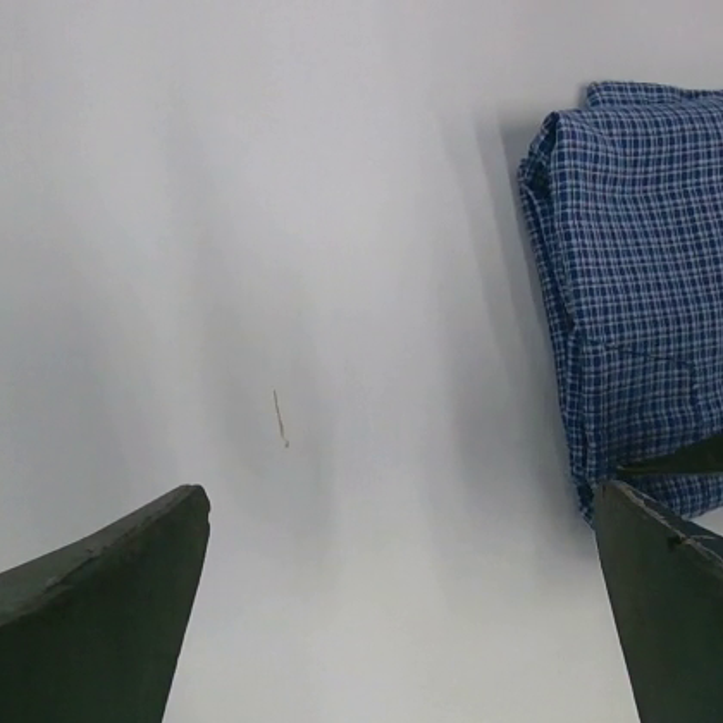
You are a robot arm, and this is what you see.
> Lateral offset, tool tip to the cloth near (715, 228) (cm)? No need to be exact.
The left-right offset of the cloth near (715, 228) with respect to the end effector is 16 centimetres right.
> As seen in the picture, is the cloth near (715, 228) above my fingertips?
Yes.
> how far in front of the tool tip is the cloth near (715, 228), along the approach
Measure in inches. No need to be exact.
The forward distance from the fingertips along the gripper's pointing direction to the cloth near (715, 228) is 8 inches.
